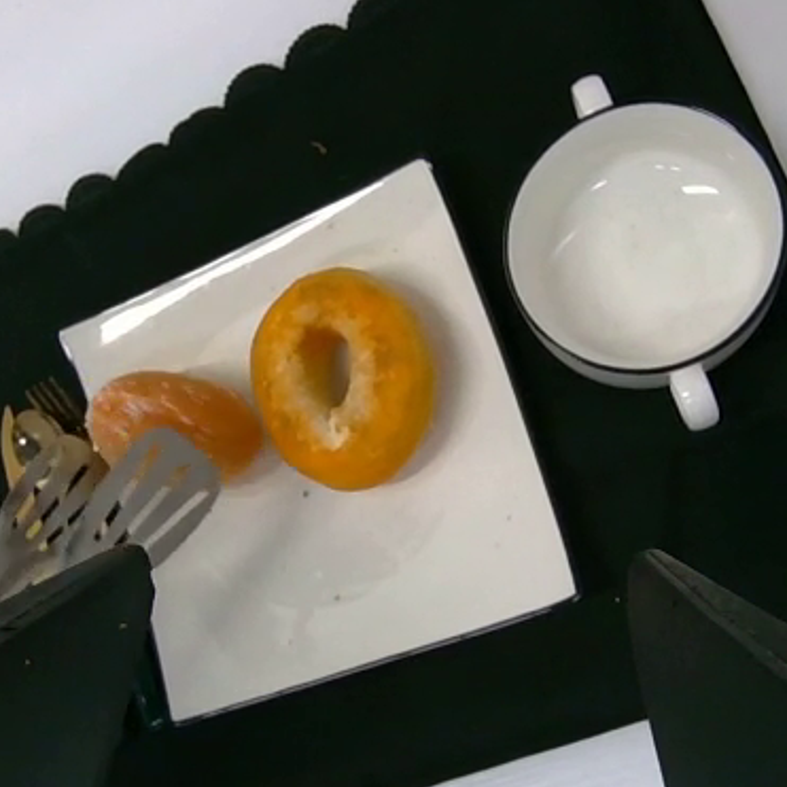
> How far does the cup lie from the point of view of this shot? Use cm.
35.2cm.
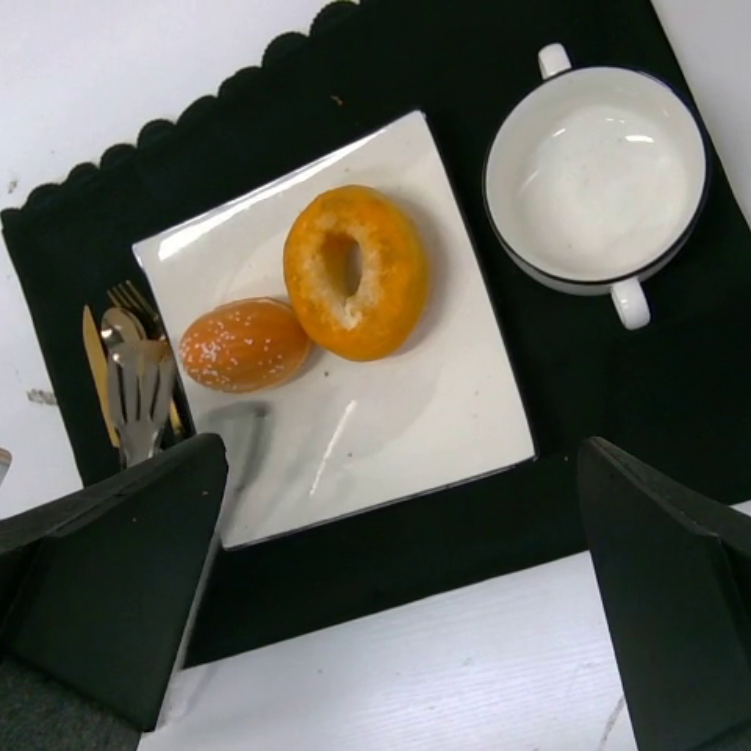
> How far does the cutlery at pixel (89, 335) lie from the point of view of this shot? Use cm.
44.0cm.
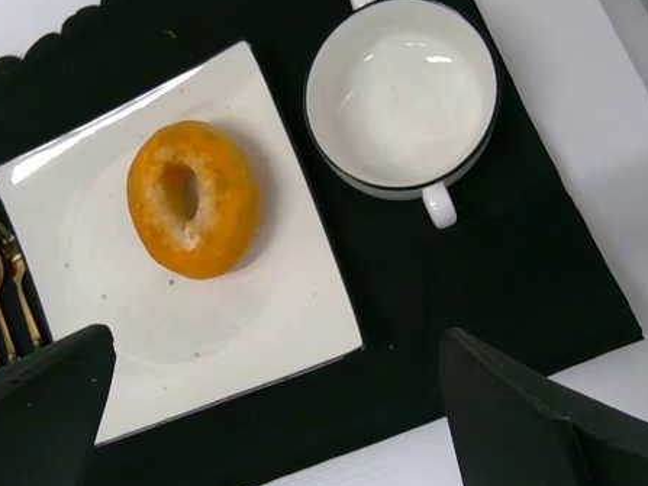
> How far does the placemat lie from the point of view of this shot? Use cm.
33.6cm.
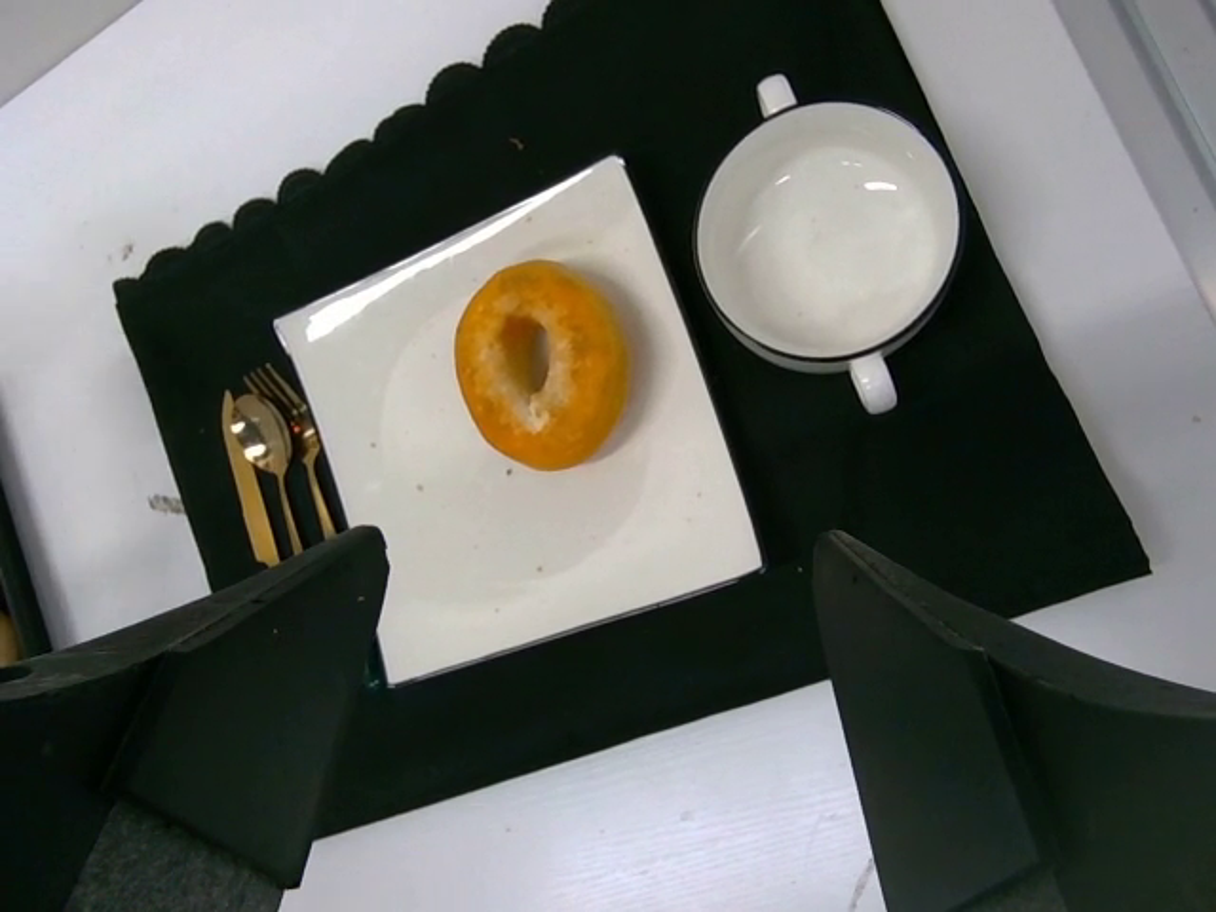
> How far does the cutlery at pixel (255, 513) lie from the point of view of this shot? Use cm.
43.8cm.
